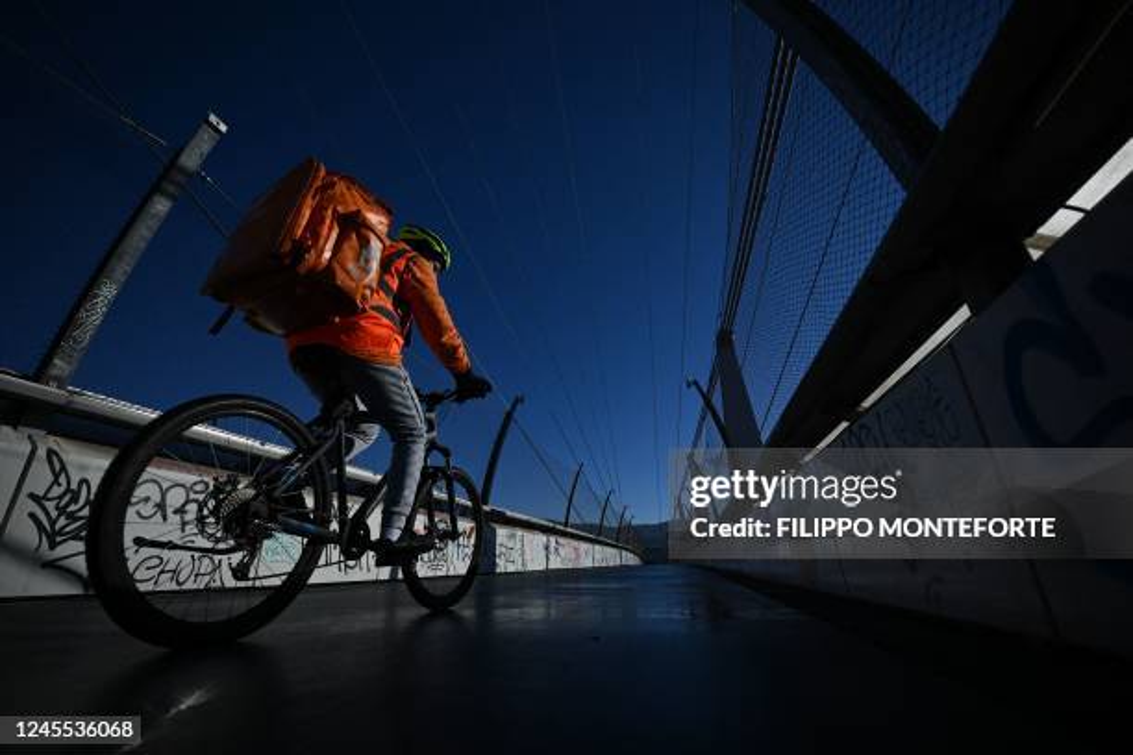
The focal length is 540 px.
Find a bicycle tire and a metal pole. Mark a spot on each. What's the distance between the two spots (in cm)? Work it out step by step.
Bicycle tire: pixel (119, 502), depth ≈ 132.5 cm
Metal pole: pixel (124, 258), depth ≈ 275.6 cm
Gap in the image plane ≈ 146.6 cm
Depth gap = 275.6 - 132.5 = 143.1 cm
Straight-line distance = sqrt(gap in the image plane^2 + depth gap^2) = sqrt(146.6^2 + 143.1^2) = 204.9 cm
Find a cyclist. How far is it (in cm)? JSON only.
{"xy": [384, 374], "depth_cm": 191.0}
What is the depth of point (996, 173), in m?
1.596
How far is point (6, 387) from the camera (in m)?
2.161
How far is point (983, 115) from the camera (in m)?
1.509
